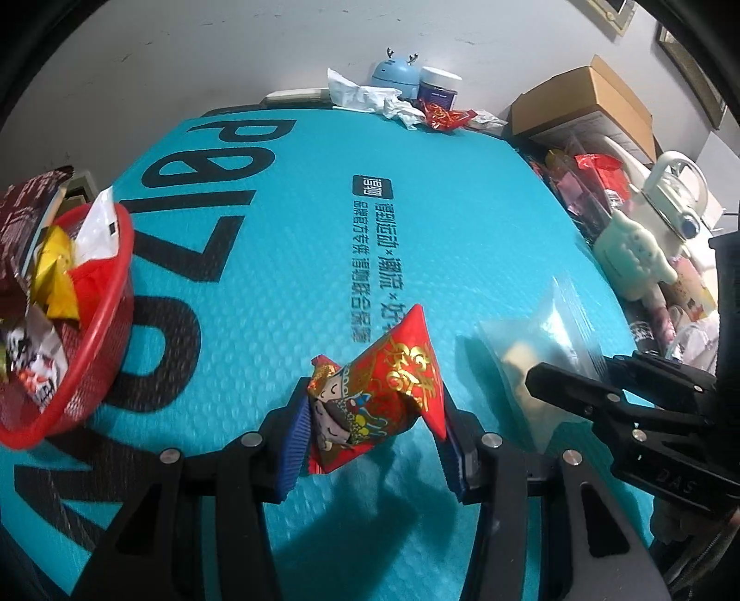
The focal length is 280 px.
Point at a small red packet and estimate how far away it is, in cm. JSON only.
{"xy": [366, 401], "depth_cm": 9.1}
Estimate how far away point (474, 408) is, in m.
0.149
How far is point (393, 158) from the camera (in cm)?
29.1
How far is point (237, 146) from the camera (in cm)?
27.6
